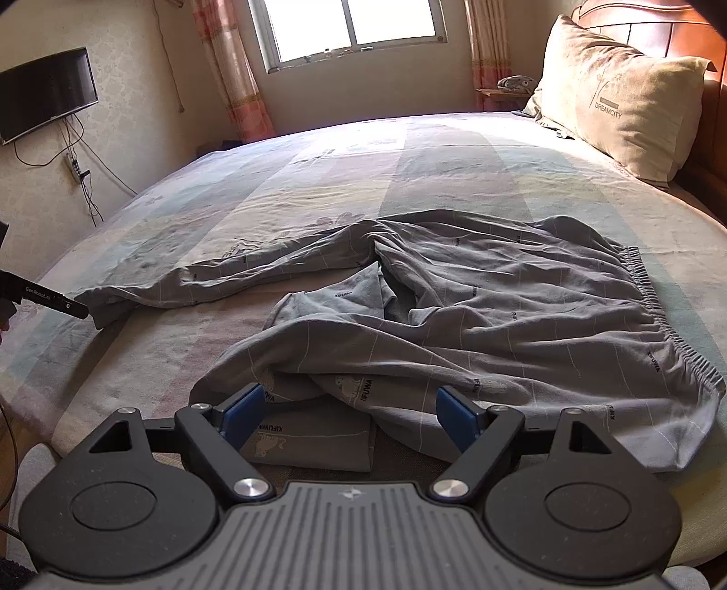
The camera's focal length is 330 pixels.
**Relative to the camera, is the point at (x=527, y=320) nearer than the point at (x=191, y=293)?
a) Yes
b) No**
a

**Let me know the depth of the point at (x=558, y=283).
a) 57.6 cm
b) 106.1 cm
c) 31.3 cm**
c

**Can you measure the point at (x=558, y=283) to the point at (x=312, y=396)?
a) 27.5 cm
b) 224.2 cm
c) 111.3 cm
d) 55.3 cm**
a

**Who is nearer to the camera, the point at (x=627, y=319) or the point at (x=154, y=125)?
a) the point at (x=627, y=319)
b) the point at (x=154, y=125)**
a

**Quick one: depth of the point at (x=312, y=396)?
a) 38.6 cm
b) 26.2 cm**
b

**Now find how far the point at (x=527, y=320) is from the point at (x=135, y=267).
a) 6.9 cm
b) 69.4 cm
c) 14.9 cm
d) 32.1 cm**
b

